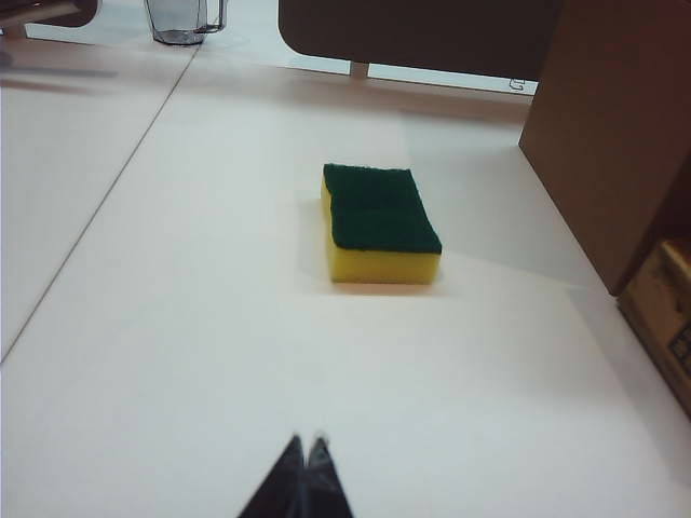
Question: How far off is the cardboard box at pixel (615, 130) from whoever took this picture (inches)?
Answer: 13.6 inches

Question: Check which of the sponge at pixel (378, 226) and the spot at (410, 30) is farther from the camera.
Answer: the spot at (410, 30)

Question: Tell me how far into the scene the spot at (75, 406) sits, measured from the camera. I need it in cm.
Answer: 22.4 centimeters

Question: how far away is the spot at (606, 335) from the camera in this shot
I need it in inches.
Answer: 12.1 inches

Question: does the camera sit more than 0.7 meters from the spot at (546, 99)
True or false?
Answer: false

